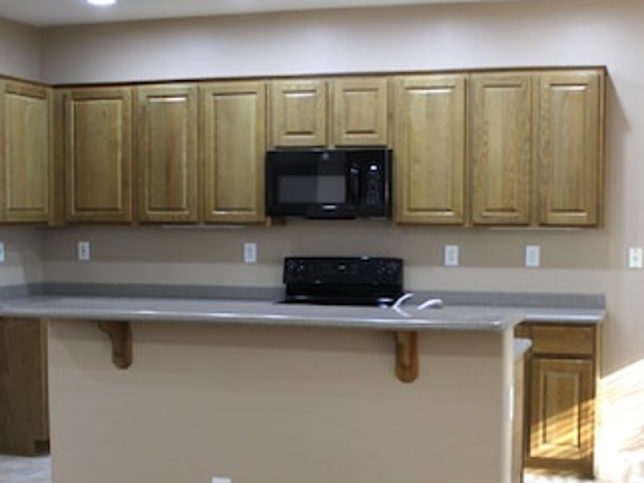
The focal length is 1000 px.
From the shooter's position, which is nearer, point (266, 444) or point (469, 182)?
point (266, 444)

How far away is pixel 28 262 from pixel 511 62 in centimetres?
334

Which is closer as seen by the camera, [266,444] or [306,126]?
[266,444]

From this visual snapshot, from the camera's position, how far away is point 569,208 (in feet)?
17.8

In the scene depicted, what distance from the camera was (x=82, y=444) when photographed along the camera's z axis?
3.99m

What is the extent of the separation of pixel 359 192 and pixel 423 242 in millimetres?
526

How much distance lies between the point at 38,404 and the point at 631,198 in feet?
11.6

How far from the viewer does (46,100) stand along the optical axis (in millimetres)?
6413

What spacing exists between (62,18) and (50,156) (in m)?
0.86

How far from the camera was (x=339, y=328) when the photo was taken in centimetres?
351

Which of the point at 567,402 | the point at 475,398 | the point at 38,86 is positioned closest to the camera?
the point at 475,398

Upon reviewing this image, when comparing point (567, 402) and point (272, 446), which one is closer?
point (272, 446)

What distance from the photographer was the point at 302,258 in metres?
6.13

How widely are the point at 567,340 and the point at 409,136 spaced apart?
1.45m

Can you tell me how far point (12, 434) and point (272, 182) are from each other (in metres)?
2.09

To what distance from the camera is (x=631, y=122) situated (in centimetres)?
556

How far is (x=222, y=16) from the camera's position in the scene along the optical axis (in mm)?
6286

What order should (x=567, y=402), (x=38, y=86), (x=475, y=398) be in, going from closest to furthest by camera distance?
(x=475, y=398) → (x=567, y=402) → (x=38, y=86)

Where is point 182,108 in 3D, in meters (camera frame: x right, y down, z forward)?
(-0.84, -0.79, 6.17)

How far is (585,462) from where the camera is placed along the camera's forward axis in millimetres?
5242

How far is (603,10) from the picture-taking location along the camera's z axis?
559 cm

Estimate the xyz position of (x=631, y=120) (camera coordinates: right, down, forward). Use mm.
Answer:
(1727, -674, 5562)

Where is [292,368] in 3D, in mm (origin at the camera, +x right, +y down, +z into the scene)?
(-109, 466, 3678)
